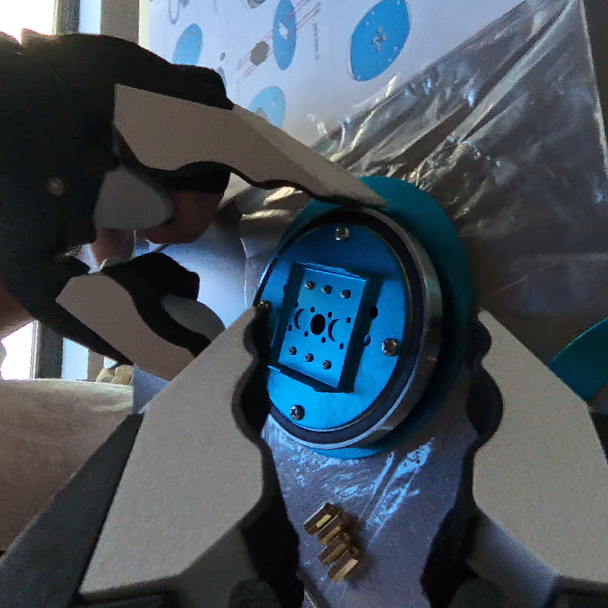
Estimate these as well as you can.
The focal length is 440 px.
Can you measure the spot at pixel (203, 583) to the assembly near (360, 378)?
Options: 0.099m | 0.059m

0.099m

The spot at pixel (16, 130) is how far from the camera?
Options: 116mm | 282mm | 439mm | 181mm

181mm

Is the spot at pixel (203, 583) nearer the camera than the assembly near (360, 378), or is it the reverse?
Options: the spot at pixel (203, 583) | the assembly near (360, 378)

the spot at pixel (203, 583)

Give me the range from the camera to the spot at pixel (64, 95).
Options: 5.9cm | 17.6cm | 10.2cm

17.6cm

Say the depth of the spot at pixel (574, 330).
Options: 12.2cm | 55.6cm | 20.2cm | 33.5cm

12.2cm

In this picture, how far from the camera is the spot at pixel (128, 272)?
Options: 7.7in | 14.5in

7.7in

